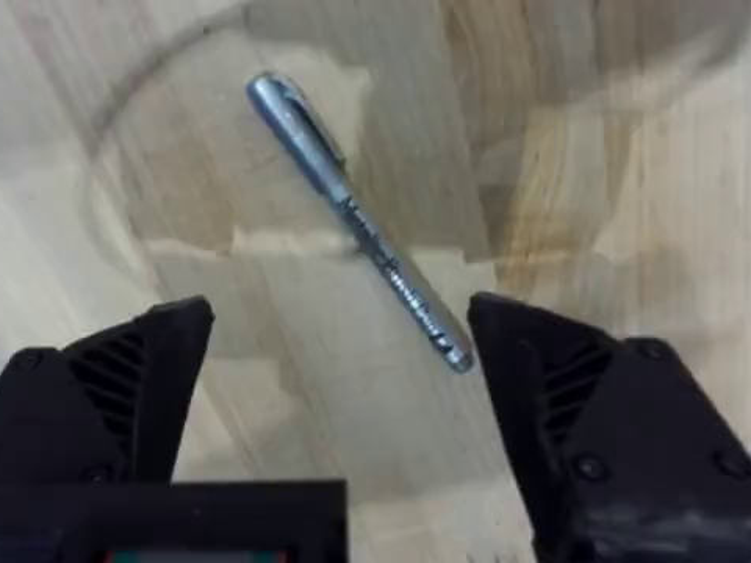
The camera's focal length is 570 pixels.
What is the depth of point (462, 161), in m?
0.206
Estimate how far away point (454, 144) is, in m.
0.203
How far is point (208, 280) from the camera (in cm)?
23.5
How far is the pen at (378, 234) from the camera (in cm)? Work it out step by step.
True size ~ 14.0 cm
Edges: (259, 75), (473, 361)
Size in pixels = sqrt((473 - 259)**2 + (361 - 75)**2) = 357 px
Depth = focal length * true size / size in pixels = 570 * 14.0 / 357 = 22.4 cm
